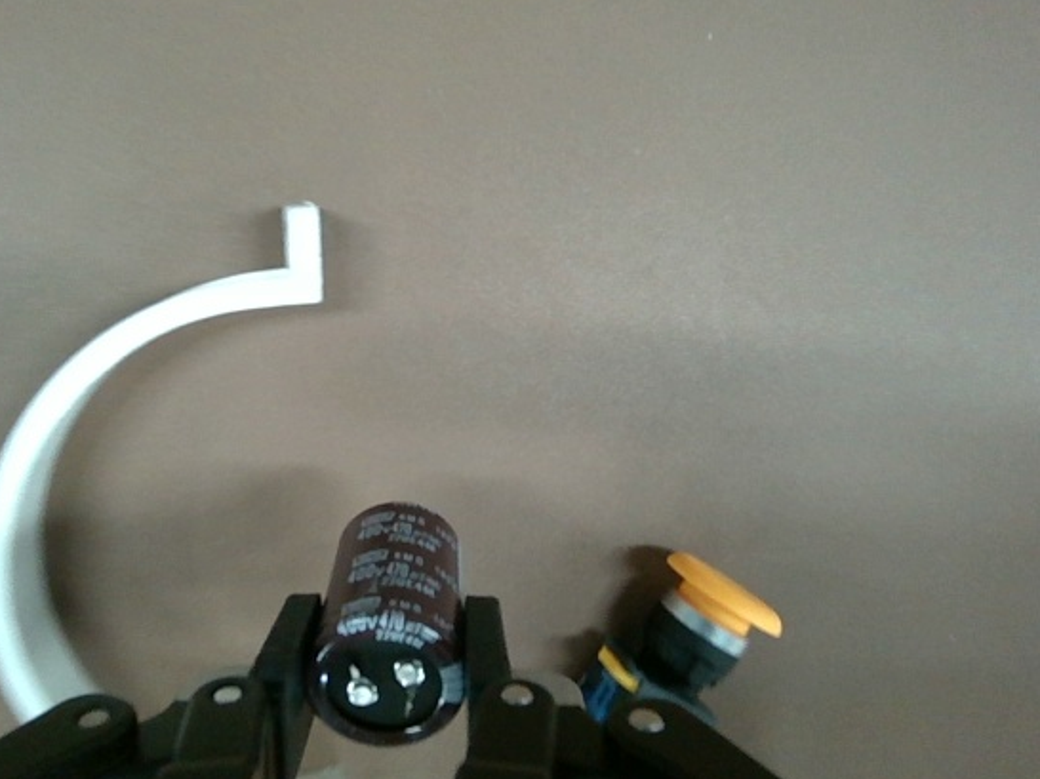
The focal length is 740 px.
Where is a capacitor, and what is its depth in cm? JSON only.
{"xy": [385, 679], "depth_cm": 13.3}
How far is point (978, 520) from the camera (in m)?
0.269
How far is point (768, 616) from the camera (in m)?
0.216
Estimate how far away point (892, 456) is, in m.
0.259
